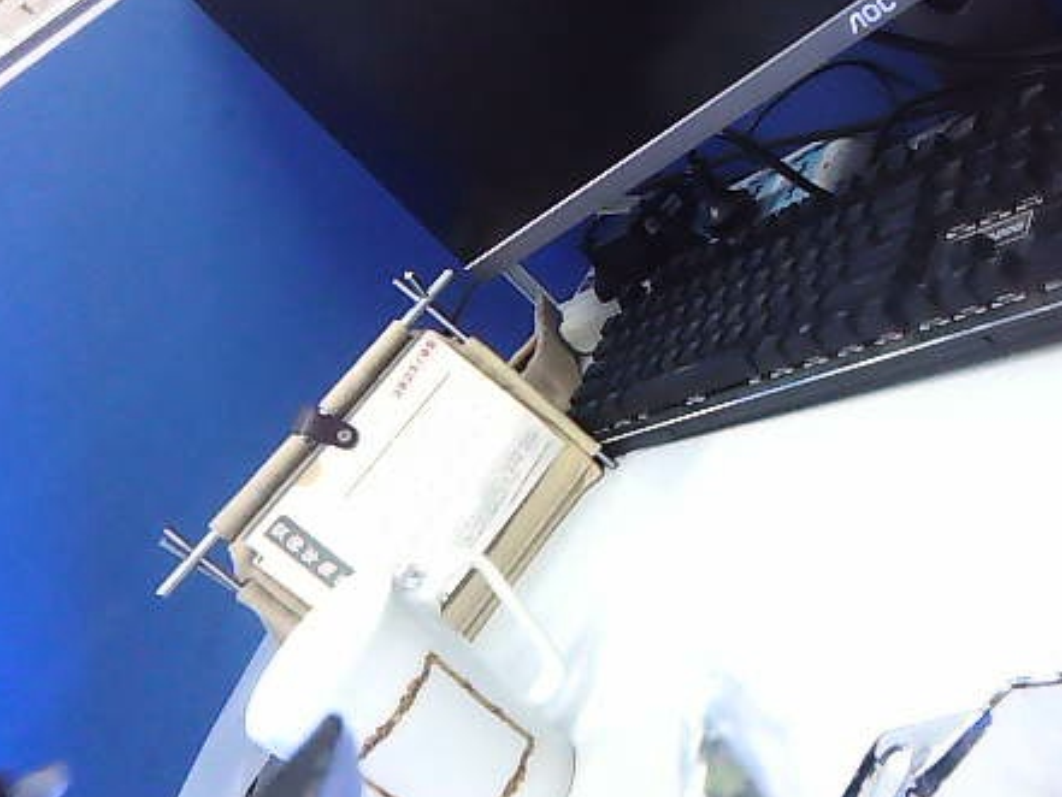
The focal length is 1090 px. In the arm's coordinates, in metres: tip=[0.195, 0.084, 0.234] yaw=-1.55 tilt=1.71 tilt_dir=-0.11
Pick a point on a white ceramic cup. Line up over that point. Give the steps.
White ceramic cup: at (427, 723)
Where the gripper would land: below the picture
Offset right in the picture ~ -0.213 m
Offset up in the picture ~ 0.269 m
Picture right, in the arm's axes = (cos(yaw), sin(yaw)) = (cos(-1.55), sin(-1.55)) = (0.021, -1.000)
Picture up, in the arm's axes = (-sin(yaw), cos(yaw)) = (1.000, 0.021)
Move = offset right * picture right + offset up * picture up = -0.213 * (0.021, -1.000) + 0.269 * (1.000, 0.021) = (0.265, 0.219) m
New position = tip + move = (0.195, 0.084) + (0.265, 0.219) = (0.460, 0.303) m
Distance to move = sqrt(0.265**2 + 0.219**2) = 0.344 m
Already lined up (within 0.02 m)? 0.344 >= 0.02, so no
